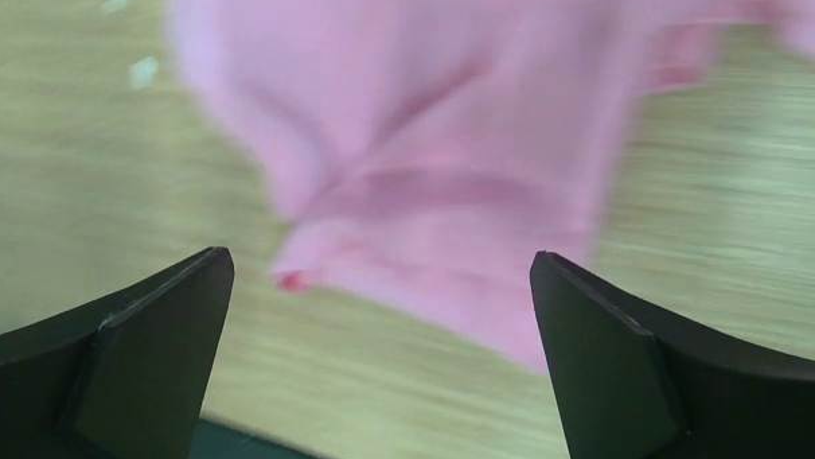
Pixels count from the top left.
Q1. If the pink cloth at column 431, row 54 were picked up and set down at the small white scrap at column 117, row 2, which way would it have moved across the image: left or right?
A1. left

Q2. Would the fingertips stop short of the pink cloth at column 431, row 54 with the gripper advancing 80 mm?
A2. Yep

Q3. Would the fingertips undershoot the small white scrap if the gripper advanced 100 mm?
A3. Yep

